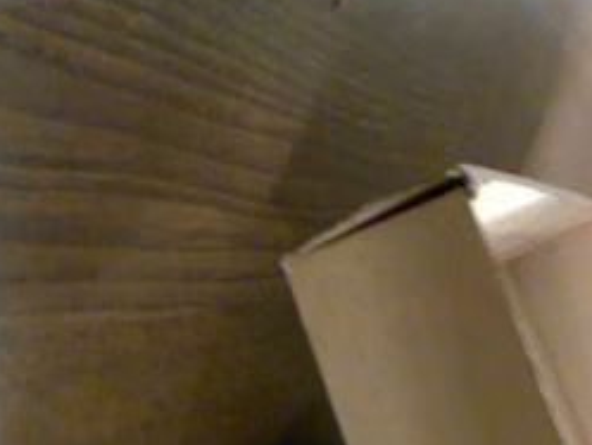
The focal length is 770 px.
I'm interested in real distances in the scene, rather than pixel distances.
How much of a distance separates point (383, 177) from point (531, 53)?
0.13m

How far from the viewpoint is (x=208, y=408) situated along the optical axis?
185 millimetres

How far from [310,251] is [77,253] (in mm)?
54

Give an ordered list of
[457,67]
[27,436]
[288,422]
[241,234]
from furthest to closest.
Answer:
[457,67] → [288,422] → [241,234] → [27,436]

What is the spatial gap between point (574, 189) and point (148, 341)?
40.6cm

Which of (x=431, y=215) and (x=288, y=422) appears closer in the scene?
(x=431, y=215)

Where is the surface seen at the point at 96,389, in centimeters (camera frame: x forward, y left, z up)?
(14.3, 3.8, -3.2)

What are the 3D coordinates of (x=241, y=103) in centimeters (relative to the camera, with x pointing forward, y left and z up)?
(15.7, 1.1, 2.4)

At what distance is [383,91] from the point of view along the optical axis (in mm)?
217

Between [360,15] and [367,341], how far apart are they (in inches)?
3.10

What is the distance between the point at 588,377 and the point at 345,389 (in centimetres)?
18.8

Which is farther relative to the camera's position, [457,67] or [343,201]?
[457,67]

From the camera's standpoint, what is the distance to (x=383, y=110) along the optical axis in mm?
221

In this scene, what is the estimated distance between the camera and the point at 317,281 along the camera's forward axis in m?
0.16

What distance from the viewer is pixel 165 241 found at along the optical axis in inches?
5.83

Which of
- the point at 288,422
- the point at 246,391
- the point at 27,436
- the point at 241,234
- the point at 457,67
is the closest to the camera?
the point at 27,436

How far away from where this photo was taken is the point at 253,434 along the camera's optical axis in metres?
0.21

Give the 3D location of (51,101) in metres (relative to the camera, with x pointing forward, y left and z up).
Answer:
(0.112, 0.036, 0.018)

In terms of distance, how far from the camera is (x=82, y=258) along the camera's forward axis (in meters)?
0.13

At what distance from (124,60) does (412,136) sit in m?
0.14

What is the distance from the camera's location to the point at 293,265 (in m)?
0.17

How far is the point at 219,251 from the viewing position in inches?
6.60

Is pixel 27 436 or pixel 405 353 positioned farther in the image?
pixel 405 353
